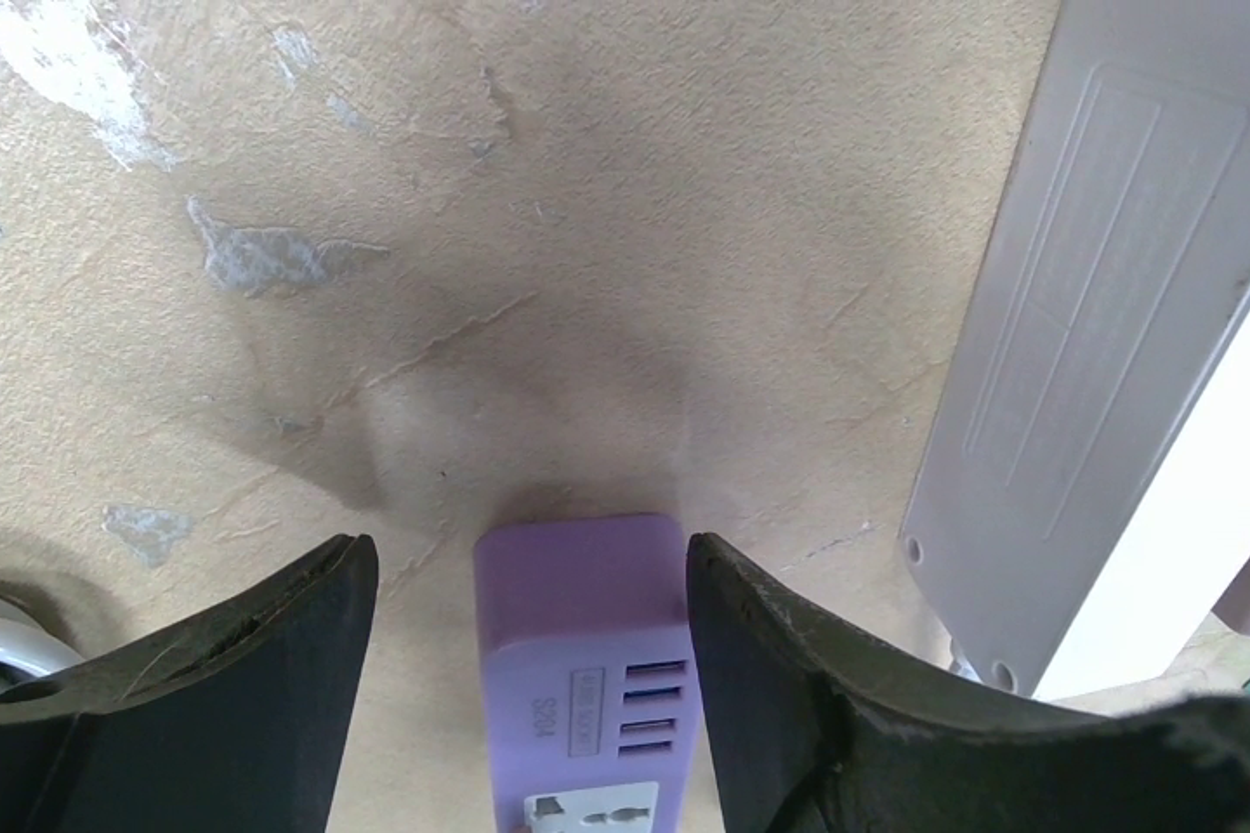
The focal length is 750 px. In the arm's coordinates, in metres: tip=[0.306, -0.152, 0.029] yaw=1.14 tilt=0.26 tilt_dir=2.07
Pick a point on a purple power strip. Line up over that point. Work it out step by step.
Purple power strip: at (591, 686)
Spot straight below the gripper: (520, 495)
Error right in the picture ≈ 0.010 m
Error up in the picture ≈ -0.027 m
Picture right, in the arm's axes = (cos(yaw), sin(yaw)) = (cos(1.14), sin(1.14)) = (0.418, 0.909)
Picture up, in the arm's axes = (-sin(yaw), cos(yaw)) = (-0.909, 0.418)
Move = error right × picture right + error up × picture up = 0.010 × (0.418, 0.909) + (-0.027) × (-0.909, 0.418) = (0.029, -0.002) m
Target = tip + move = (0.306, -0.152) + (0.029, -0.002) = (0.335, -0.154) m
Distance to move = √(0.029² + (-0.002)²) = 0.029 m
Already lined up (within 0.02 m)? 0.029 ≥ 0.02, so no
